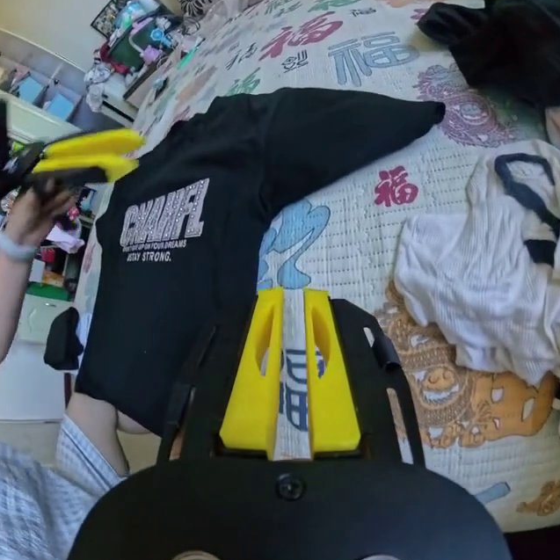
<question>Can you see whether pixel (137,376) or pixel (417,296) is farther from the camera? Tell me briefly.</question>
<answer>The more distant is pixel (137,376).</answer>
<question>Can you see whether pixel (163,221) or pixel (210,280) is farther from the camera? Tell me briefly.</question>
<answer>The more distant is pixel (163,221).</answer>
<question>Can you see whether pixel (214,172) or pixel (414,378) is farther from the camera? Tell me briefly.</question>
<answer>The more distant is pixel (214,172).</answer>
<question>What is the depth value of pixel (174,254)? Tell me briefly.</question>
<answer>I'd say 39.9 centimetres.</answer>
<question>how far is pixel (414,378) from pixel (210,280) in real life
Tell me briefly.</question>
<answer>27.4 centimetres or so.</answer>
